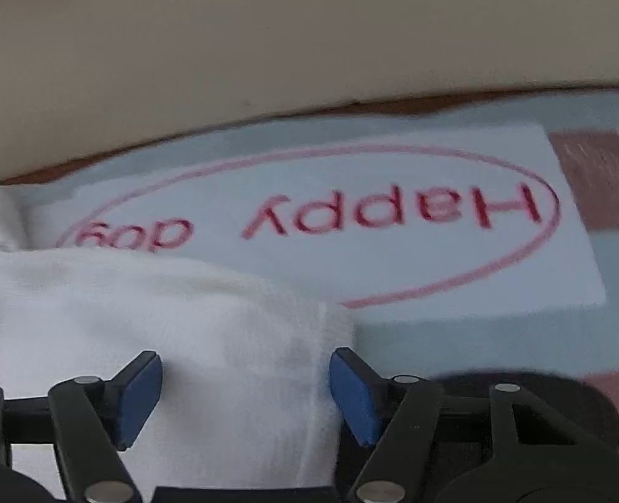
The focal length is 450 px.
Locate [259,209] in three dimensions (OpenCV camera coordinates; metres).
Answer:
(-0.024, -0.020, 0.225)

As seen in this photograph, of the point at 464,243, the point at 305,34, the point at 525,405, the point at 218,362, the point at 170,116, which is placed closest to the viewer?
the point at 525,405

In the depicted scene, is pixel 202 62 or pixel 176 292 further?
pixel 202 62

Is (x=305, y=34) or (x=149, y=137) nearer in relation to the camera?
(x=305, y=34)

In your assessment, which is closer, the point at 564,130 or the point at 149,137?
the point at 564,130

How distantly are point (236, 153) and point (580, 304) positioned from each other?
0.629ft

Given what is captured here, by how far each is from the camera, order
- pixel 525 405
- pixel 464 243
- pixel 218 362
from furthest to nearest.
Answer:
pixel 464 243 → pixel 218 362 → pixel 525 405

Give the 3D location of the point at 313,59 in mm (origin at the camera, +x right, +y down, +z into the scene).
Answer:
(5, -106, 243)

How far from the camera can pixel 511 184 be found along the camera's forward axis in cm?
19.8

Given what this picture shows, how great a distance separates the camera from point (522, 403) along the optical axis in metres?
0.085

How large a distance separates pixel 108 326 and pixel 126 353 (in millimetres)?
16

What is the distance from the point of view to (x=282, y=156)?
0.243m

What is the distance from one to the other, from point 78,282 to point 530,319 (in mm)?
176

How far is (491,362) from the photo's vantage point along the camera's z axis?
0.508 ft

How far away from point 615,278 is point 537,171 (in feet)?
0.212

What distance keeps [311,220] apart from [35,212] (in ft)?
0.646

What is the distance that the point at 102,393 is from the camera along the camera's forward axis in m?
0.095

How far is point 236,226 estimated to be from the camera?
0.222 m

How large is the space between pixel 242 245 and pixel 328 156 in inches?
2.57

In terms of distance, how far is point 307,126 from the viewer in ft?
0.833

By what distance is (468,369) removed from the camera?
15.5 centimetres

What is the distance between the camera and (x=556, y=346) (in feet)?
0.496

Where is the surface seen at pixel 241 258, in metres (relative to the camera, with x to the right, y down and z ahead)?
(-0.031, 0.003, 0.209)
